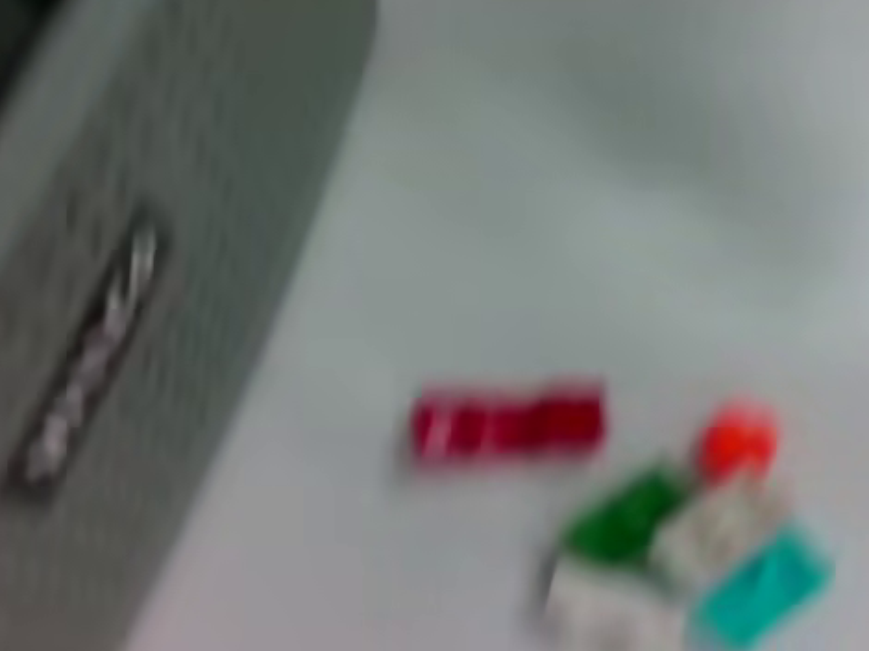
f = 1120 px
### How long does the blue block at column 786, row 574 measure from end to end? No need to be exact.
Approx. 3 centimeters

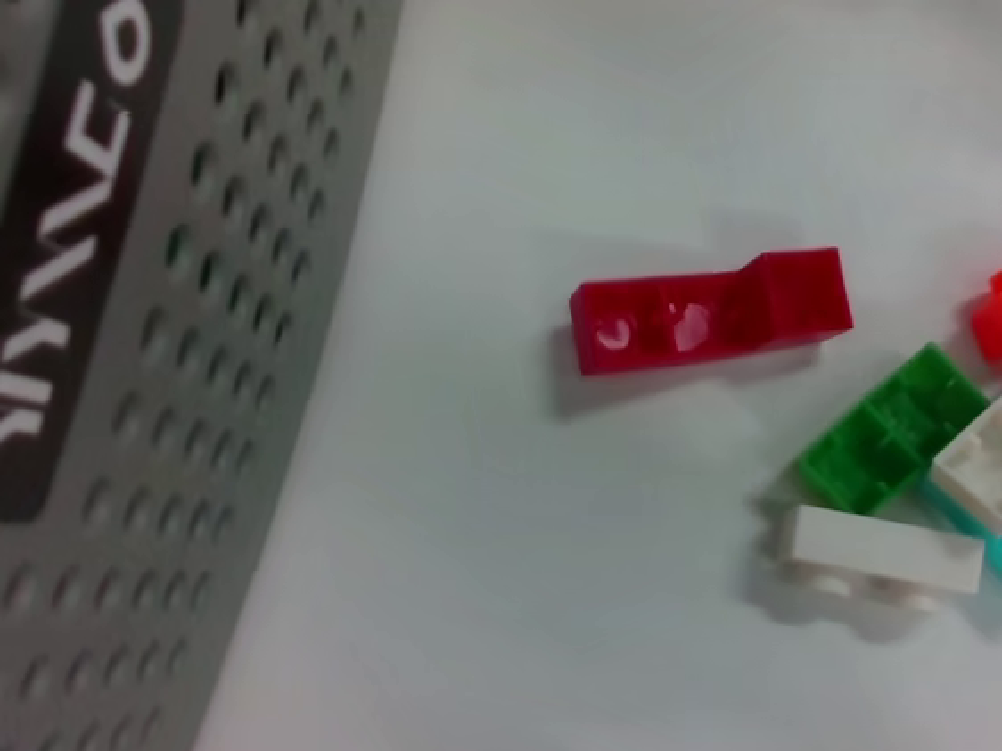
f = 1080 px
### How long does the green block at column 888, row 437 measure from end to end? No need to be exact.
Approx. 3 centimeters

